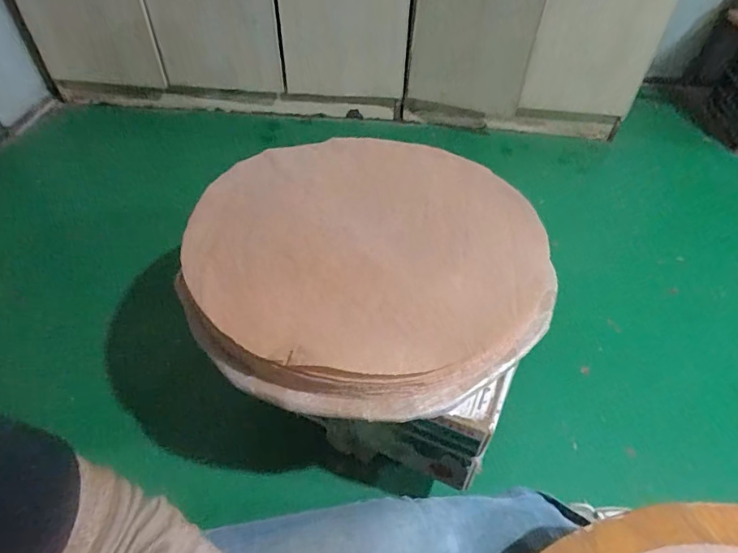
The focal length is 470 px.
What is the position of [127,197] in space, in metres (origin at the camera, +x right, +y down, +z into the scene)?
(-0.747, -0.245, 1.446)

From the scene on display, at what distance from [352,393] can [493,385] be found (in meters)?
0.19

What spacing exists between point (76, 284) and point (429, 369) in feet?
3.81

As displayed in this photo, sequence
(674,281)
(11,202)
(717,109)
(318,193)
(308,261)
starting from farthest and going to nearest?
(717,109), (11,202), (674,281), (318,193), (308,261)

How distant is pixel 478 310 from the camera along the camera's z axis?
0.61 meters

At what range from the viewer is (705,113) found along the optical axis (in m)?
1.49

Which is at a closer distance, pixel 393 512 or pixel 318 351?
pixel 393 512

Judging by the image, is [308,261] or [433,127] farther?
[433,127]

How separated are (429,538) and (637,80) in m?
1.43

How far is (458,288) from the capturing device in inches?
25.13

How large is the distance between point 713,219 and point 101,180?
5.631 feet

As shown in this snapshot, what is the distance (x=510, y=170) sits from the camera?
56.04 inches

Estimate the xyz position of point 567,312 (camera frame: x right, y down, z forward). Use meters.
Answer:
(0.466, 0.085, 1.096)

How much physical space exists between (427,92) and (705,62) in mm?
958

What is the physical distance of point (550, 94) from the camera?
143.2cm

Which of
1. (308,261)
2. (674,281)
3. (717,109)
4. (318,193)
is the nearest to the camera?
(308,261)

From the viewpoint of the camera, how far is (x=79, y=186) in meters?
1.40

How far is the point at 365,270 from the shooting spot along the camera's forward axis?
2.157 feet

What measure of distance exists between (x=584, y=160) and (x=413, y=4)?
26.80 inches

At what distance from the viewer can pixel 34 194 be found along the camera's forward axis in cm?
133.7

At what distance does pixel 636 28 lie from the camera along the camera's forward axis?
1.29m

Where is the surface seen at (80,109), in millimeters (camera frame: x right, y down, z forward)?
(-849, -491, 1374)

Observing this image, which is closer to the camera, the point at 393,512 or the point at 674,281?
the point at 393,512
